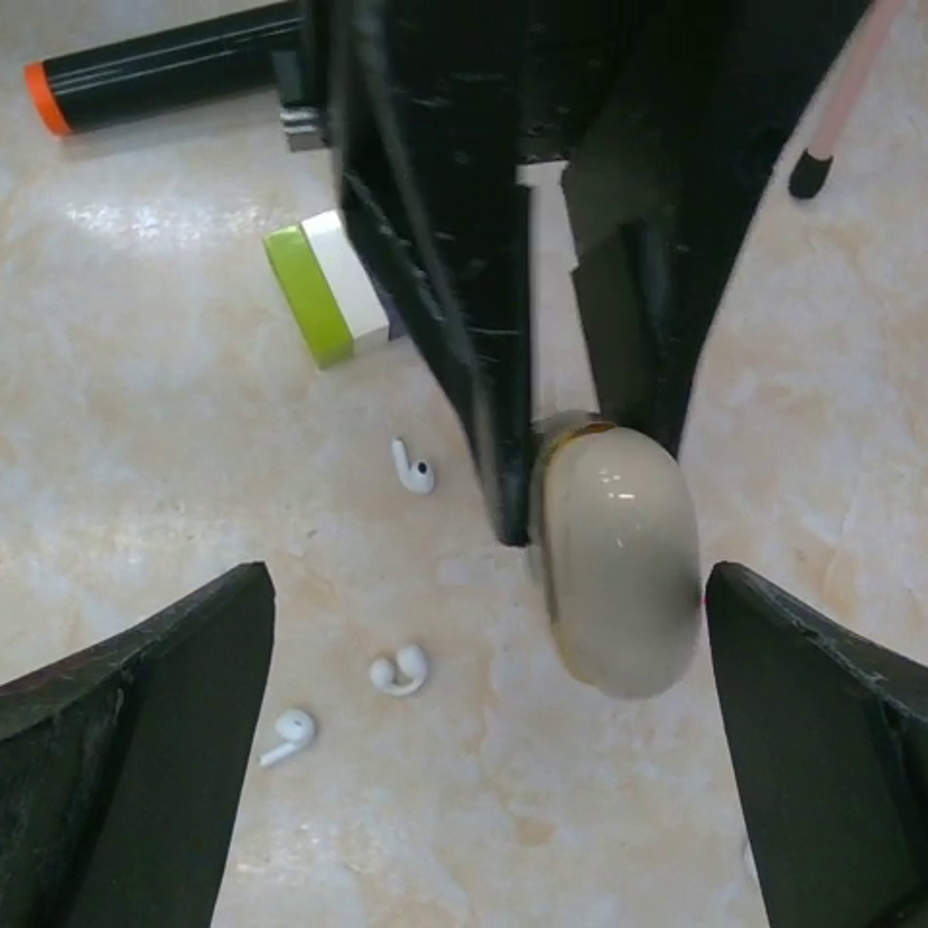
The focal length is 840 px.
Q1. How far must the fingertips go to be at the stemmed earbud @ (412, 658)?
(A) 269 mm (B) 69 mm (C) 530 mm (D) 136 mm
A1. (A) 269 mm

